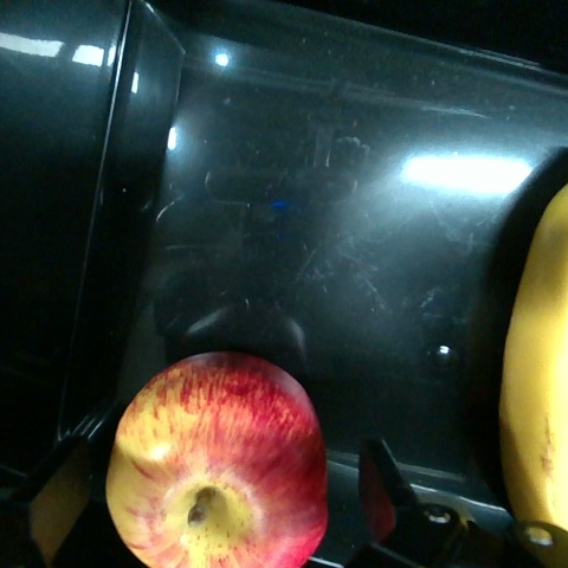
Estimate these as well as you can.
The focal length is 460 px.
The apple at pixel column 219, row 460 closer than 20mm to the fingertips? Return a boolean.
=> false
